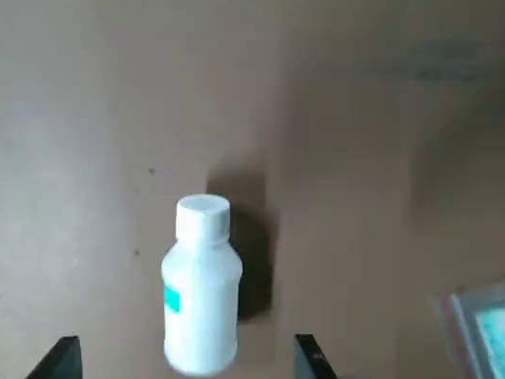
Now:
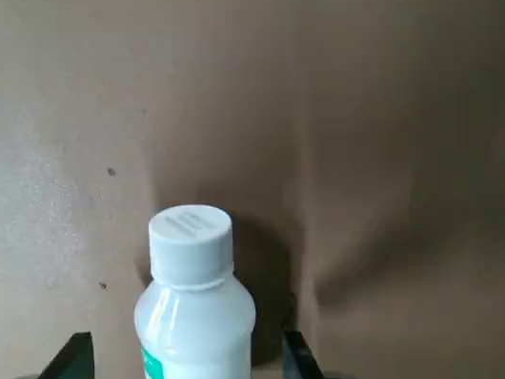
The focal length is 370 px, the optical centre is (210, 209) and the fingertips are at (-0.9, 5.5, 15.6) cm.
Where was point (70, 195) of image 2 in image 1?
[119, 184]
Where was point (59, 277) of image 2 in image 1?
[106, 243]
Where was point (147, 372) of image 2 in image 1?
[166, 306]
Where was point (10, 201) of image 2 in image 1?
[76, 185]
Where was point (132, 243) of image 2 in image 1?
[161, 222]
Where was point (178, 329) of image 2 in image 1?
[190, 272]
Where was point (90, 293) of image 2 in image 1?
[126, 257]
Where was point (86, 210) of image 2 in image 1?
[130, 196]
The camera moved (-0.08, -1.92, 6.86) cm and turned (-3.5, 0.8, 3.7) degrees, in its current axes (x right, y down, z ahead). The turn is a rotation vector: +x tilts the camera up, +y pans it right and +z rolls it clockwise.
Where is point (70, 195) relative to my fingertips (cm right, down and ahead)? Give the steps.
Same point in image 1: (119, 184)
Lens distortion: small
With the camera's turn undone = (119, 184) rotated by (3.5, -0.8, -3.7) degrees = (111, 167)
Shift in x = 111 - 70 = 41 px
Pixels from centre = 111 - 210 = -99 px
Depth = (focal length * move right - pixels from centre * move ahead) / shift = (370 * (-0.08) - (-99) * 6.86) / 41 = (-29.6 - (-679.14)) / 41 = 649.54 / 41 = 15.8 cm
Right of the camera = (x - centre x) * depth / focal length = (70 - 210) * 15.8 / 370 = -6.0 cm
Down from the camera = (y - centre y) * depth / focal length = (195 - 209) * 15.8 / 370 = -0.6 cm
From the fingertips = (right, down, depth) - fingertips = (-6.0, -0.6, 15.8) - (-0.9, 5.5, 15.6) = (-5.1, -6.1, 0.2) cm
Would closing now pinch that exact spot? no
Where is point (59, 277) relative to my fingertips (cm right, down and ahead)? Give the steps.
Same point in image 1: (106, 243)
Lens distortion: small
With the camera's turn undone = (106, 243) rotated by (3.5, -0.8, -3.7) degrees = (103, 227)
Shift in y = 227 - 277 = -50 px
Pixels from centre = 227 - 209 = 18 px
Depth = (focal length * move down - pixels from centre * move ahead) / shift = (370 * (-1.92) - 18 * 6.86) / (-50) = (-710.4 - 123.48) / (-50) = -833.88 / (-50) = 16.7 cm
Right of the camera = (x - centre x) * depth / focal length = (59 - 210) * 16.7 / 370 = -6.8 cm
Down from the camera = (y - centre y) * depth / focal length = (277 - 209) * 16.7 / 370 = 3.1 cm
From the fingertips = (right, down, depth) - fingertips = (-6.8, 3.1, 16.7) - (-0.9, 5.5, 15.6) = (-5.9, -2.4, 1.1) cm
Would closing now pinch that exact spot? no
